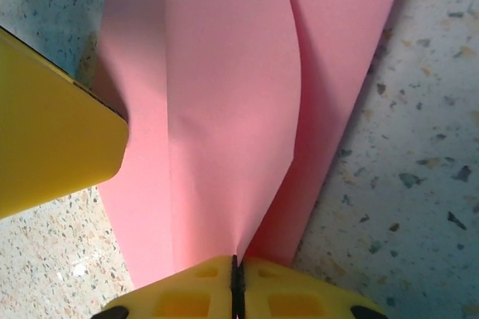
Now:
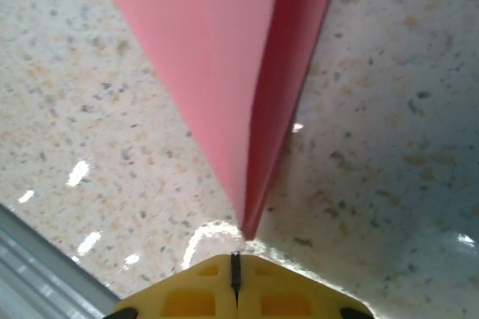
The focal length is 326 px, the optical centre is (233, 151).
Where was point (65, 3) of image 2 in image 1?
[103, 286]
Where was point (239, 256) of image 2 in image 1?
on the gripper
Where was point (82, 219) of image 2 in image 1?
out of view
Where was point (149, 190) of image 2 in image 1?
out of view
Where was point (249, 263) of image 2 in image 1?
on the gripper
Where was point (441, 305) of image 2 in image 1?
out of view
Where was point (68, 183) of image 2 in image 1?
out of view
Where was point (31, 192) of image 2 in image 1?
out of view
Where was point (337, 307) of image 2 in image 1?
on the gripper
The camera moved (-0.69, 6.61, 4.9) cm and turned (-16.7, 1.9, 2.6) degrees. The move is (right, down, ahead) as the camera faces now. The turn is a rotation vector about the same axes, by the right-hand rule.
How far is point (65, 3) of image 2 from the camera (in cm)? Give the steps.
Same point in image 1: (103, 286)
Lens distortion: small
Without the rotation = (103, 286) rotated by (16.7, -1.9, -2.6) degrees = (104, 191)
Shift in y = 191 - 3 = 188 px
Pixels from centre = 191 - 151 = 40 px
Depth = (focal length × move down - pixels from centre × move ahead) / shift = (326 × 6.61 - 40 × 4.9) / 188 = (2154.86 - 196) / 188 = 1958.86 / 188 = 10.4 cm
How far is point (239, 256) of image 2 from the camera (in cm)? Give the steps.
Same point in image 1: it moves with the camera, so can't triangulate
Depth by eye ≈ 8.7 cm
